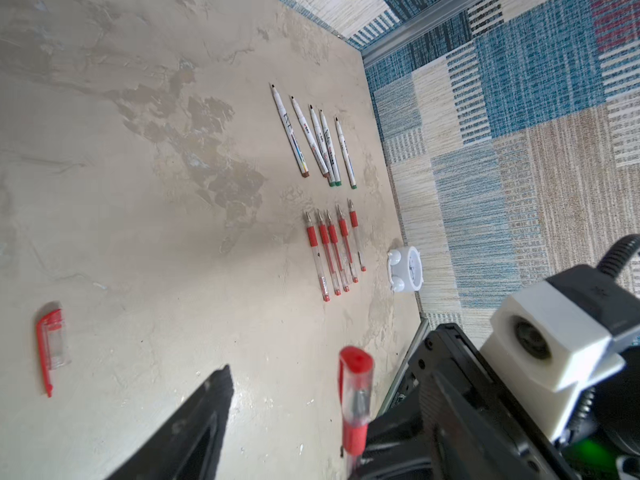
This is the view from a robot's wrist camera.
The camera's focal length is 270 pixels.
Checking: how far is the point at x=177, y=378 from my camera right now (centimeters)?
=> 24.8 centimeters
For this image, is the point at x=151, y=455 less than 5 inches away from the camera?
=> Yes
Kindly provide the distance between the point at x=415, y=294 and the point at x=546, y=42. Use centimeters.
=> 57.8 centimeters
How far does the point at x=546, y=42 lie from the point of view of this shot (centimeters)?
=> 50.3 centimeters
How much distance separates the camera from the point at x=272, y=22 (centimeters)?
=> 42.4 centimeters
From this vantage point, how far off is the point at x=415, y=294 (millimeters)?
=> 722 millimeters
